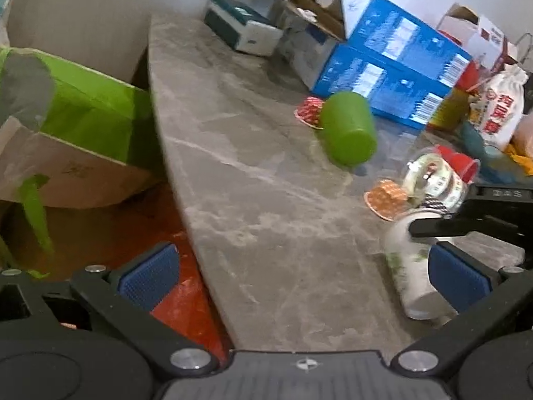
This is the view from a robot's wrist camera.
Prompt: What length does the green cup have in millimetres? Tell me briefly.
Response: Around 102 mm long.

Prompt: Determine whether the green cup is wider than 140 mm. Write 1 for yes and 0 for no.
Response: 0

Prompt: How far away does the green cup sit from the point where this was shot in millimetres? Tell me briefly.
Response: It's 465 mm away.

